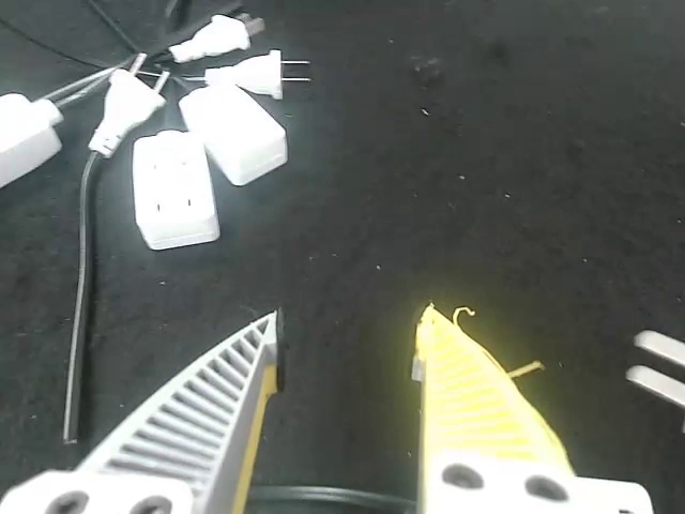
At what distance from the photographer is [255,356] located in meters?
0.107

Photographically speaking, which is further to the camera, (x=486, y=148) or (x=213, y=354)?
(x=486, y=148)

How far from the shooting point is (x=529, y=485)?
0.071 meters

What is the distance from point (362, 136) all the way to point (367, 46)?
7.3 cm

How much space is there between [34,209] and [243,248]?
0.096m

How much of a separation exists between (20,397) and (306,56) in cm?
22.0

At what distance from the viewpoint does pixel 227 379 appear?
0.330 feet

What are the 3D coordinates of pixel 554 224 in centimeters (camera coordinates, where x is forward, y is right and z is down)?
(23.1, 10.7, -1.2)

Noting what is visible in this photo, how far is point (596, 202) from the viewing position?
9.44 inches

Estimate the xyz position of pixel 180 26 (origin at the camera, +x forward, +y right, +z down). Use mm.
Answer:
(292, -89, -133)

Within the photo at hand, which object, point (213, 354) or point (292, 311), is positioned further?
point (292, 311)

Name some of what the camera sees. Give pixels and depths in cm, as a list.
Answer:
- plug (666,387): 19.1 cm

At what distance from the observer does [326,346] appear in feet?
0.637

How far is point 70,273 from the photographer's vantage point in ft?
0.669

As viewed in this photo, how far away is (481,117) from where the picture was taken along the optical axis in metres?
0.265

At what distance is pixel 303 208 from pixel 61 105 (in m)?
0.140

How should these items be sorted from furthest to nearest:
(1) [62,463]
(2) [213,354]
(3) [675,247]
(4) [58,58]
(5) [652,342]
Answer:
(4) [58,58] > (3) [675,247] > (5) [652,342] > (1) [62,463] > (2) [213,354]

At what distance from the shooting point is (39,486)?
0.067m
